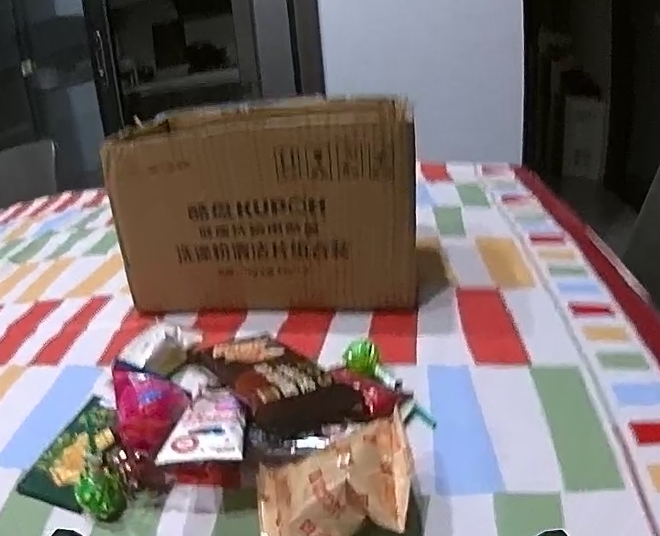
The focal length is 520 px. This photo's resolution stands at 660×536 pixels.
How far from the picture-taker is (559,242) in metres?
0.531

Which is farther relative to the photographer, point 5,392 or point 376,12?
point 376,12

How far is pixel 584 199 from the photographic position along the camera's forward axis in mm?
3093

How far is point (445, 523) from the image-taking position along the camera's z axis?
0.745 ft

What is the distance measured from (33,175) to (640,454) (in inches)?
44.35

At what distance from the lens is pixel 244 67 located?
1.808 meters

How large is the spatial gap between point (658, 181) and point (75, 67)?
6.067ft

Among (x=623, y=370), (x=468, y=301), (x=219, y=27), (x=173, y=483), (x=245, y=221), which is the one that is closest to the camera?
(x=173, y=483)

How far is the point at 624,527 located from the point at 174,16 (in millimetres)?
4161

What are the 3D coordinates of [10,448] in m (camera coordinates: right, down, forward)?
(-0.217, 0.112, 0.292)

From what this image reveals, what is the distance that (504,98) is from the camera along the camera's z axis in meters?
1.500

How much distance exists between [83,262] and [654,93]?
10.404 feet

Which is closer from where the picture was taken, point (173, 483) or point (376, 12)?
point (173, 483)

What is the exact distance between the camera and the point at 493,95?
1501 mm

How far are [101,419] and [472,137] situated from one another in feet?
4.878

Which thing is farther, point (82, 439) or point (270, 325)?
point (270, 325)

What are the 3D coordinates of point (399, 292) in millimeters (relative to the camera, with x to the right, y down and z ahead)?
(53, 18, 402)

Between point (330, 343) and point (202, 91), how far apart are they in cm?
356.2

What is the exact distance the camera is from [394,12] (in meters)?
1.428

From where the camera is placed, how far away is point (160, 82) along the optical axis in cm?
354.1

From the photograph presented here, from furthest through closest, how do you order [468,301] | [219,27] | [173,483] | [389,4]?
[219,27], [389,4], [468,301], [173,483]

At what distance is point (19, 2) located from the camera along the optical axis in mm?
1579

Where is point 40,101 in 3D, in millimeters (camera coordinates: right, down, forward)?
(-1098, -706, 1759)
